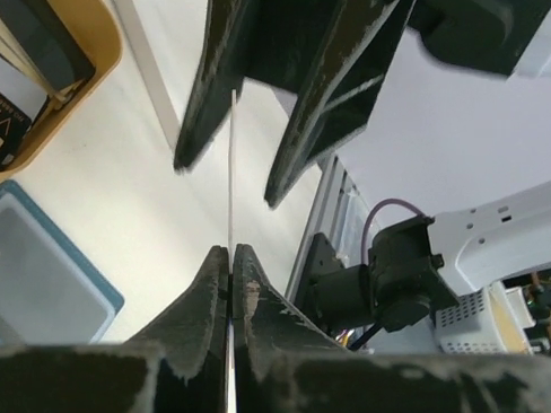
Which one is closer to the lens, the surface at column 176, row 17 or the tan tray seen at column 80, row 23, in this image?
tan tray seen at column 80, row 23
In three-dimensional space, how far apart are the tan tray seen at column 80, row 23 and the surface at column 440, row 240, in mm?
350
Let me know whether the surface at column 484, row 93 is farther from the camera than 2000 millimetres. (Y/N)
N
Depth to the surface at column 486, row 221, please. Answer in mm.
438
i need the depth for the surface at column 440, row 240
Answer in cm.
45.2
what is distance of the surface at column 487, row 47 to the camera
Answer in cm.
26.5
